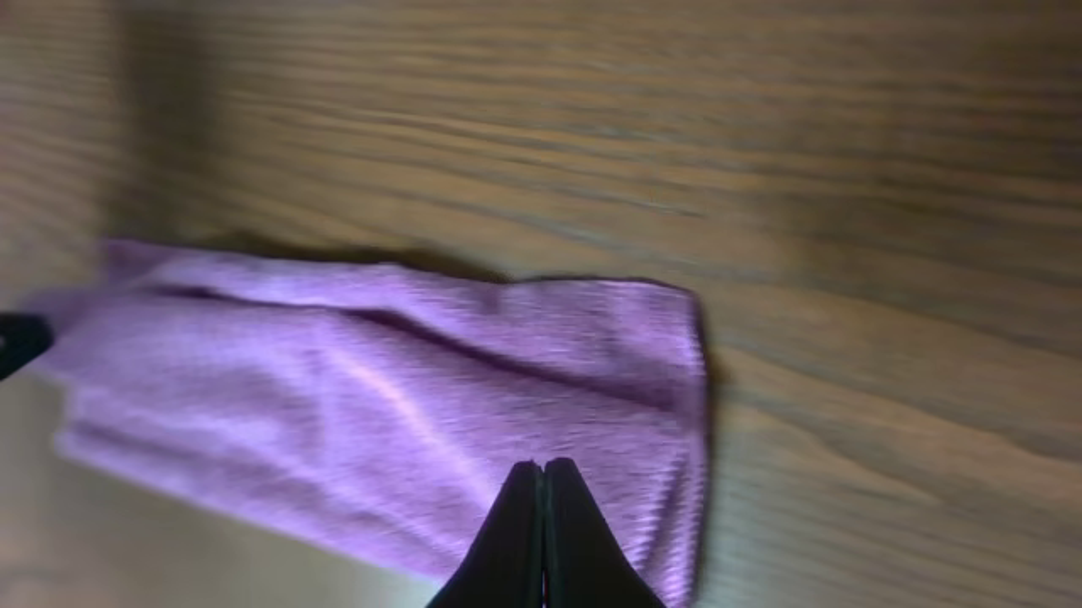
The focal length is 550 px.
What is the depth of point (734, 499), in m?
0.169
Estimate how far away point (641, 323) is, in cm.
17.3
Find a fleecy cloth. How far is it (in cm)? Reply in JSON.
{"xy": [325, 397], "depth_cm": 21.7}
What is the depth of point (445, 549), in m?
0.200
